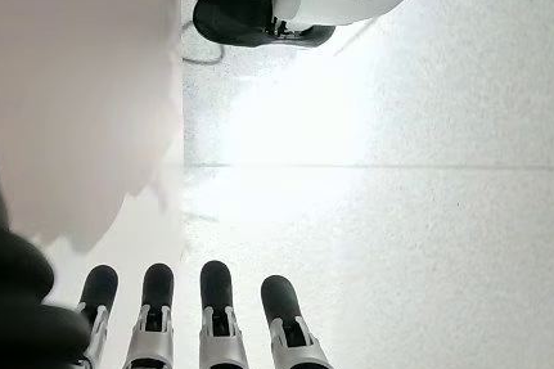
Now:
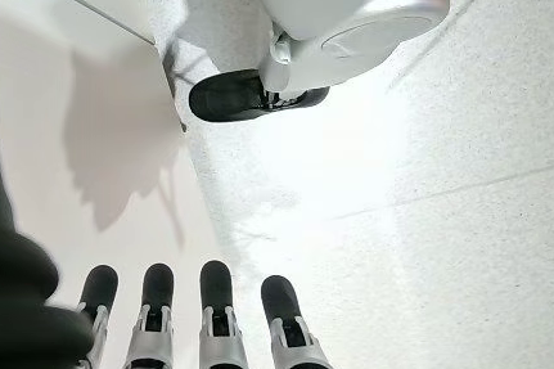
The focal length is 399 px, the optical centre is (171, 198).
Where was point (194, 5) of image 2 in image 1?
out of view
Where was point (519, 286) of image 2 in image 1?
[436, 269]
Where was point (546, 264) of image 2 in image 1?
[465, 255]
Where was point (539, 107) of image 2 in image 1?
[504, 107]
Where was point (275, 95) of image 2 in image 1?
[282, 24]
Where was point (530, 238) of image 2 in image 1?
[458, 228]
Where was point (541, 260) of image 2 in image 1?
[461, 250]
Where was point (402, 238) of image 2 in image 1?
[350, 200]
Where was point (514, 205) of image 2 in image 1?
[455, 193]
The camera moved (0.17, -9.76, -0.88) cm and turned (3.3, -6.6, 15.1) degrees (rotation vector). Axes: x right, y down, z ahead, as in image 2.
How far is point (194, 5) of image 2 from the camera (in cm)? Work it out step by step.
In image 1: out of view, so can't triangulate
Estimated depth: about 47.9 cm
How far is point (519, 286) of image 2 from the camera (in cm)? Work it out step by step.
In image 1: (436, 269)
Lens distortion: too large to triangulate
Estimated depth: about 57.5 cm
